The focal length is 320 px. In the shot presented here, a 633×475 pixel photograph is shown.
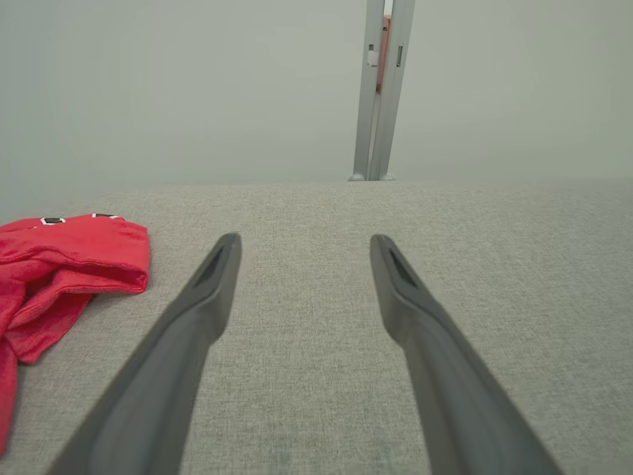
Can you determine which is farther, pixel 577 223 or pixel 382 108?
pixel 382 108

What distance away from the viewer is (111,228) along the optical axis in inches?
10.19

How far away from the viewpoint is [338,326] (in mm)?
218

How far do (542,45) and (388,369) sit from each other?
27.70 inches

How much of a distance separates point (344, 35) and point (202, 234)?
48.0cm

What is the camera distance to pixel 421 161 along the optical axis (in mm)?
716

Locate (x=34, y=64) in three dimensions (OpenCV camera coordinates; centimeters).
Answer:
(-52.5, -32.3, 53.4)

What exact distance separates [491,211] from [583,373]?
18.9 cm

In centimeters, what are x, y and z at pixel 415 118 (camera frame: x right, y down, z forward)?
(20.3, -24.5, 65.9)

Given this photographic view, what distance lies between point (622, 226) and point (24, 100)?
0.951 metres

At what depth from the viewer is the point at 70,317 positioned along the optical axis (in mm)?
213

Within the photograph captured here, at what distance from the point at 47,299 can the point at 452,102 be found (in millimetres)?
706

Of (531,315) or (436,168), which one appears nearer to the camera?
(531,315)

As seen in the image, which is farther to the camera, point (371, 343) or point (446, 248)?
point (446, 248)

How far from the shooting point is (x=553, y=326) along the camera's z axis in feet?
0.736

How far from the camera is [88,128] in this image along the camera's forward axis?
2.009 ft

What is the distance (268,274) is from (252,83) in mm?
480

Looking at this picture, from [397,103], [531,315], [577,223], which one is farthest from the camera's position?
[397,103]

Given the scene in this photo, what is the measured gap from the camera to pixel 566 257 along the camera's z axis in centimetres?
28.6

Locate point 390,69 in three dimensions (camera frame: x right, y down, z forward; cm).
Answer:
(14.1, -32.0, 60.4)

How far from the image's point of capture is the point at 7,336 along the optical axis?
0.589ft

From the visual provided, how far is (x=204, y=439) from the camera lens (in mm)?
162

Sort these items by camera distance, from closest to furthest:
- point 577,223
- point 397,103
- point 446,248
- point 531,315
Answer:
point 531,315 → point 446,248 → point 577,223 → point 397,103
